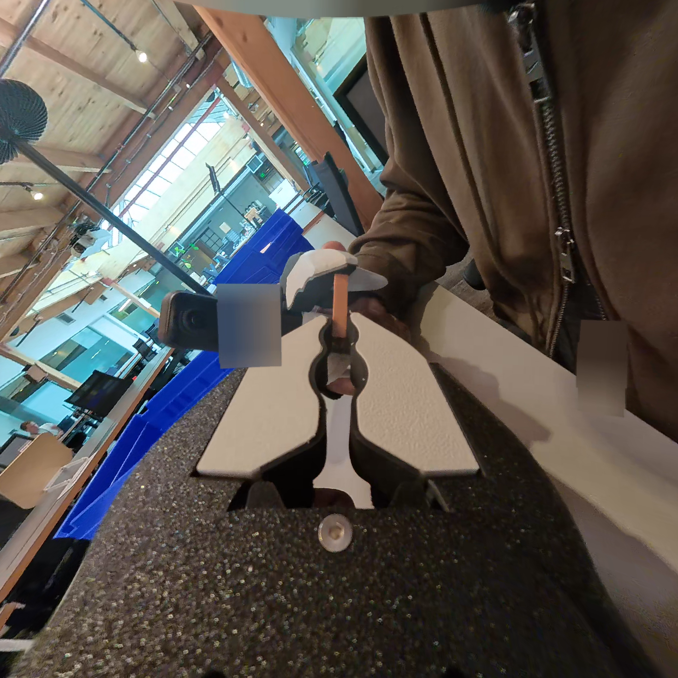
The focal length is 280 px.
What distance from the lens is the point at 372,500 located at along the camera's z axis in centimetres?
21.0

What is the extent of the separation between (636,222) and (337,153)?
66.51 inches

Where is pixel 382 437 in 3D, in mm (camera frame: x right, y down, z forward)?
(11, 24, 71)

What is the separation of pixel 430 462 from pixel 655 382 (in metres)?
0.158

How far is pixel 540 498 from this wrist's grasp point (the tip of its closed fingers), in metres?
0.104

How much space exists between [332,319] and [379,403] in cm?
5.7

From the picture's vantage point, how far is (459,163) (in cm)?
20.2

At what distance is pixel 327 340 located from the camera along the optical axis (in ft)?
0.398

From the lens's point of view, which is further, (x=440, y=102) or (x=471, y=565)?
(x=440, y=102)

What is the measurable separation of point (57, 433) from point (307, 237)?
20.602 feet

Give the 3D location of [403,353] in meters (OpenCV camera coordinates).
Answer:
(0.023, 0.005, 0.101)

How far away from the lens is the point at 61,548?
1.338m

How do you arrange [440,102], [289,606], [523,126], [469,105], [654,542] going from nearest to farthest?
1. [289,606]
2. [654,542]
3. [523,126]
4. [469,105]
5. [440,102]

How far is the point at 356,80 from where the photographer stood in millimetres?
702

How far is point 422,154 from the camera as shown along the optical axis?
26.5 cm

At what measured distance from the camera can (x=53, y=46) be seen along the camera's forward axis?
2.910 meters

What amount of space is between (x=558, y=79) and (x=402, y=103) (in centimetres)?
14.7

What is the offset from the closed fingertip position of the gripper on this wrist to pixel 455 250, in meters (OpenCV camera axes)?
(0.146, -0.101, 0.212)

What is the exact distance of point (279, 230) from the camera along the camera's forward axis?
36.81 inches

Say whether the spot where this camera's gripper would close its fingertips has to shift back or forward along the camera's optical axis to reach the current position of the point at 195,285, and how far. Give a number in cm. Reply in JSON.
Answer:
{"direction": "forward", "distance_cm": 129.5}

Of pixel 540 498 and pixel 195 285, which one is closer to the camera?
pixel 540 498

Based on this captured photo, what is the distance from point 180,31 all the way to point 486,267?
18.863ft

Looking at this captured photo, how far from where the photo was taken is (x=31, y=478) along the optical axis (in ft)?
4.775

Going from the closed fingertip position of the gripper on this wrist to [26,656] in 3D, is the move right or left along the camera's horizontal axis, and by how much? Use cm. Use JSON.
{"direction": "left", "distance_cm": 4.4}

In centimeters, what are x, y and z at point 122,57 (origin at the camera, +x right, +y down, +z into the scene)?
(-277.1, -360.1, 363.3)

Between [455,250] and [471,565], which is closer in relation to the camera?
[471,565]

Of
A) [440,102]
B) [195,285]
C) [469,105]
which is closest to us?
[469,105]
